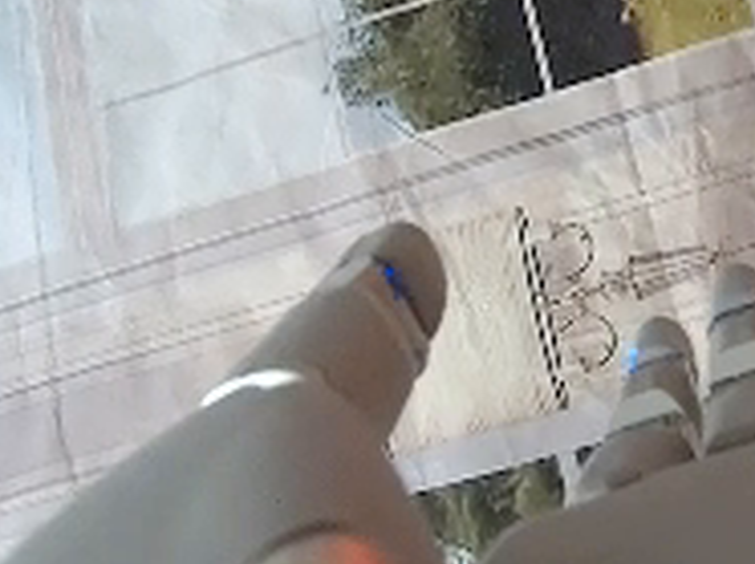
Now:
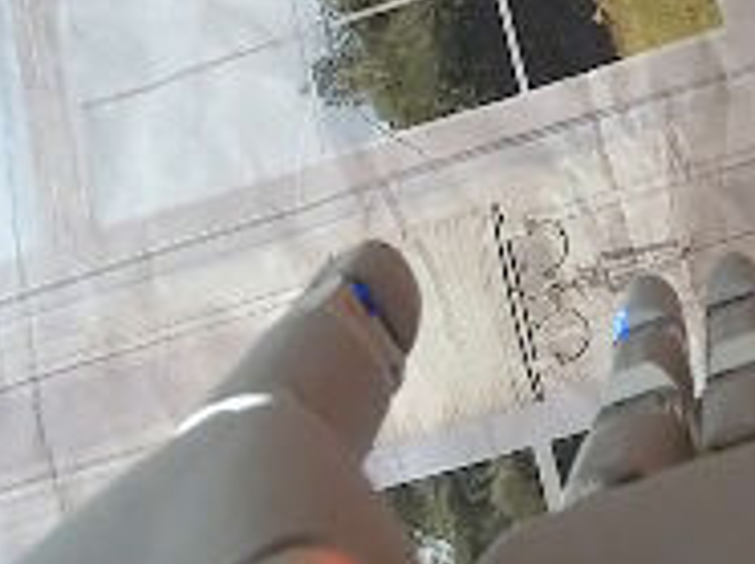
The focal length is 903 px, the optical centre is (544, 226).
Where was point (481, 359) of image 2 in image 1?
[504, 366]
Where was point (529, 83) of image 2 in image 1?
[555, 83]
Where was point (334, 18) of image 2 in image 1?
[357, 17]
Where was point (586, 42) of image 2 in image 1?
[613, 42]
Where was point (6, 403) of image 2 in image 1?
[28, 404]
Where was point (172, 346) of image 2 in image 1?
[196, 347]
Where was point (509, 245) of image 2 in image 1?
[533, 249]
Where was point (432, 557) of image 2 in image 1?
out of view
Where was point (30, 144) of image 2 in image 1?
[51, 144]
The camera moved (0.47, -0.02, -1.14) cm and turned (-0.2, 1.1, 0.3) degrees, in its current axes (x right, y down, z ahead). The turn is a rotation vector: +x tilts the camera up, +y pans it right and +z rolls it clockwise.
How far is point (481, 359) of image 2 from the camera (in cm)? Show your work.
Same point in image 1: (504, 366)
Lens distortion: small, but non-square pixels can throw off triangulation
Depth by eye ≈ 53.6 cm
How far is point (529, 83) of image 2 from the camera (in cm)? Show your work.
Same point in image 1: (555, 83)
Lens distortion: small, but non-square pixels can throw off triangulation
Depth by eye ≈ 55.3 cm
